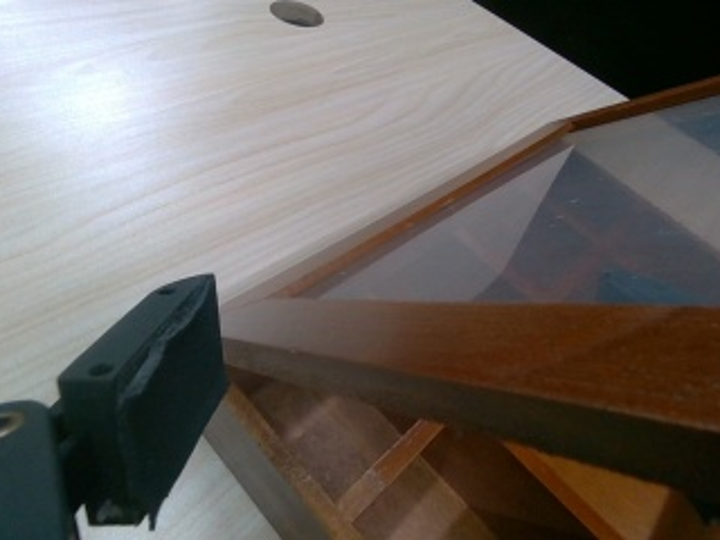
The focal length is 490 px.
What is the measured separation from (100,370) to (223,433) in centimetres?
10.9

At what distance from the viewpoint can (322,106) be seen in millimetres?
355

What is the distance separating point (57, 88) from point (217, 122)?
97 millimetres

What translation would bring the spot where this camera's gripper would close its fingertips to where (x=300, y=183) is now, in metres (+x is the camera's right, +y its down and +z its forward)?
(-0.046, -0.059, 0.184)

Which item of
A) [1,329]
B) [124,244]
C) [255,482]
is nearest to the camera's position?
[255,482]

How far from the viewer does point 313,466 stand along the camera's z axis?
189 millimetres

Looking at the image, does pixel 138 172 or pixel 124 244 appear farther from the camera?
pixel 138 172

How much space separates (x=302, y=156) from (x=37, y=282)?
0.17 m

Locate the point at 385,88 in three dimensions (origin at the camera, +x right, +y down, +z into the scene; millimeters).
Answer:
(21, -147, 394)

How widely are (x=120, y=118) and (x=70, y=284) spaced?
0.13m

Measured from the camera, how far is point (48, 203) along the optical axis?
0.789ft

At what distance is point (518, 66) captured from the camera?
0.49 m

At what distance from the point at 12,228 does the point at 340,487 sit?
19.1cm

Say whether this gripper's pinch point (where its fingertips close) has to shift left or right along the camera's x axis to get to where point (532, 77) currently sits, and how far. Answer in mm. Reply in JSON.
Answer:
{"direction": "right", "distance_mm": 160}

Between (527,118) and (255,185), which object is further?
(527,118)

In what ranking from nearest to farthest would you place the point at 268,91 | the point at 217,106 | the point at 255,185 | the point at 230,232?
the point at 230,232 → the point at 255,185 → the point at 217,106 → the point at 268,91

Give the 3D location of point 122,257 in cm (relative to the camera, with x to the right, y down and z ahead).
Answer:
(-11.4, -0.6, 23.2)

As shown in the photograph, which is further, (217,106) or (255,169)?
(217,106)

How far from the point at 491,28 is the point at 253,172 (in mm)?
385

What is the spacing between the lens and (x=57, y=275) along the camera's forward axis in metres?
0.22

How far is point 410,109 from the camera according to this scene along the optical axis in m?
0.38

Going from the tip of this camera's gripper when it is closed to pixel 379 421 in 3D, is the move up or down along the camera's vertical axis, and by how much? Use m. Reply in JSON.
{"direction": "down", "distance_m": 0.058}

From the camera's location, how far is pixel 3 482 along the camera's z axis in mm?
52

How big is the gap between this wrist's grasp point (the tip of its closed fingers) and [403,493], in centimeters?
11.5

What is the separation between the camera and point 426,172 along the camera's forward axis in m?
0.34

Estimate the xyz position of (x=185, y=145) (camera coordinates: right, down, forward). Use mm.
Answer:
(-105, -75, 292)

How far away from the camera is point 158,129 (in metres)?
0.29
